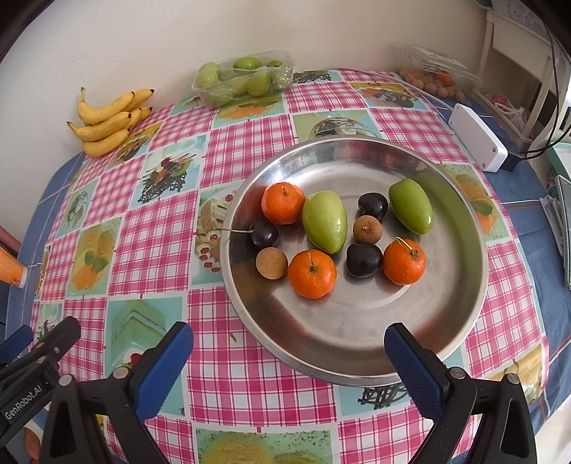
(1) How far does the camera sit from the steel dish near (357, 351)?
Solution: Approx. 15.2 cm.
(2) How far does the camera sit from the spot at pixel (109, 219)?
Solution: Approx. 27.3 cm.
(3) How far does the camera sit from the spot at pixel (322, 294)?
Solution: Approx. 16.5 cm.
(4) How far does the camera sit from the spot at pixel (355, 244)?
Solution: Approx. 17.9 cm.
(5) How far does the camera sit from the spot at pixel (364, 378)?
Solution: Approx. 11.7 cm.
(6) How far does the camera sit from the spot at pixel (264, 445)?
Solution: Approx. 12.1 cm.
